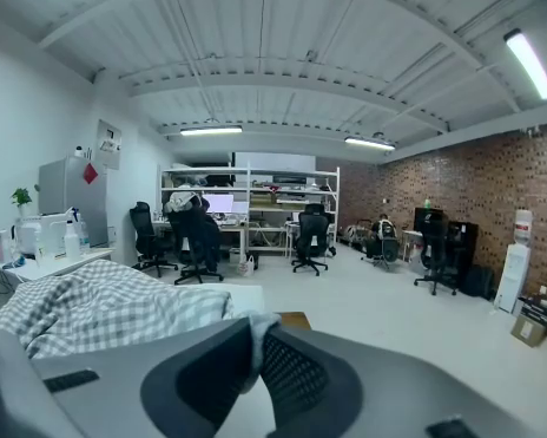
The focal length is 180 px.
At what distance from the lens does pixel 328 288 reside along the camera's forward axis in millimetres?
2258

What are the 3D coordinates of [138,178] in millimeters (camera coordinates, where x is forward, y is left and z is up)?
(2646, 2399, 772)

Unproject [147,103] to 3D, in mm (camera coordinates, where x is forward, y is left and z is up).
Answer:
(2400, 2139, 2097)

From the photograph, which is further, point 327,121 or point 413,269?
point 327,121

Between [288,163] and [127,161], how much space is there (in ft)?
13.282

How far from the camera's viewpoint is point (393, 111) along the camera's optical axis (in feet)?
7.864

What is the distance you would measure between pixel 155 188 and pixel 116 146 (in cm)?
155.3

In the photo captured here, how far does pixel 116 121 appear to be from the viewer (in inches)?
67.81

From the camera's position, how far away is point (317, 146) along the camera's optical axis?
419.6cm

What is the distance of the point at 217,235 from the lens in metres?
2.080

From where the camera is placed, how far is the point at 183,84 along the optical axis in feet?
6.492

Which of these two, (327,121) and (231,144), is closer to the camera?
(327,121)

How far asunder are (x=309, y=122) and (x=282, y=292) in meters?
3.328

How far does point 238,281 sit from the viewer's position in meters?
2.331

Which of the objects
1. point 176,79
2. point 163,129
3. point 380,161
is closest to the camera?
point 176,79

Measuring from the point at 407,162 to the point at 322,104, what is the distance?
2.562 m

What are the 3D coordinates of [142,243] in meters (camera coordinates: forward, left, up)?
(2.165, 1.917, -0.335)

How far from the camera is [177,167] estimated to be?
3.879 m

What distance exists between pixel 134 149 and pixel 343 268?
13.457ft

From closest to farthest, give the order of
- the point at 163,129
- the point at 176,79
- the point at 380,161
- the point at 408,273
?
1. the point at 176,79
2. the point at 408,273
3. the point at 163,129
4. the point at 380,161

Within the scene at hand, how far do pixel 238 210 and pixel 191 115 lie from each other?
218.7cm

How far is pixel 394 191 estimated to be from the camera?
4.129 metres

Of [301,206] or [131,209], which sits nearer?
[131,209]
